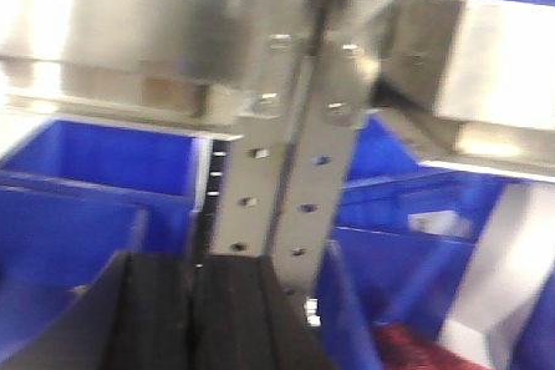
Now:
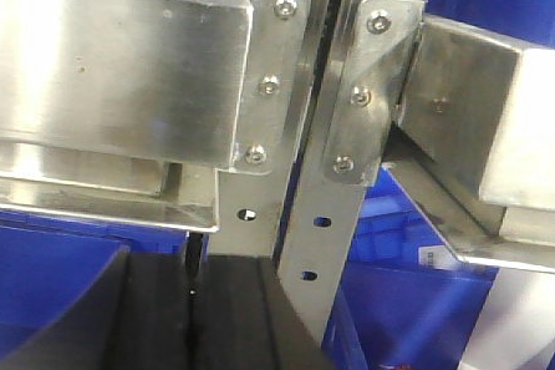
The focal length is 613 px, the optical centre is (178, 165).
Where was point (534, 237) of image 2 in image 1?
[483, 151]
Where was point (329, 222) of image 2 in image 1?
[325, 160]
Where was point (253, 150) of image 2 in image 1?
[264, 96]
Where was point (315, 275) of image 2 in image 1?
[313, 208]
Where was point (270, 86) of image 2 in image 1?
[279, 43]
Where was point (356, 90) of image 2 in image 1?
[347, 46]
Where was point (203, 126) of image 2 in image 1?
[230, 57]
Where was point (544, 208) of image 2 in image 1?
[487, 122]
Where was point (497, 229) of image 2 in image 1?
[455, 145]
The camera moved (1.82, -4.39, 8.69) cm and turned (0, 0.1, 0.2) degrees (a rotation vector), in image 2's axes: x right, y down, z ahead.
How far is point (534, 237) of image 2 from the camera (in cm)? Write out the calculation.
Same point in image 1: (483, 151)
Lens distortion: small
Corrected for the turn = (483, 151) rotated by (0, -0.1, -0.2) degrees = (482, 150)
Shift in y = 150 - 237 = -87 px
Pixels from centre = 150 - 165 = -15 px
Depth = (focal length * move down - pixels from centre * move ahead) / shift = (613 * (-4.39) - (-15) * 8.69) / (-87) = (-2691.07 - (-130.35)) / (-87) = -2560.72 / (-87) = 29.4 cm
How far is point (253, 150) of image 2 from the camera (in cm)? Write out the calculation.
Same point in image 1: (264, 96)
Lens distortion: small
Corrected for the turn = (264, 96) rotated by (0, -0.1, -0.2) degrees = (263, 96)
Shift in y = 96 - 150 = -54 px
Pixels from centre = 96 - 165 = -69 px
Depth = (focal length * move down - pixels from centre * move ahead) / shift = (613 * (-4.39) - (-69) * 8.69) / (-54) = (-2691.07 - (-599.61)) / (-54) = -2091.46 / (-54) = 38.7 cm
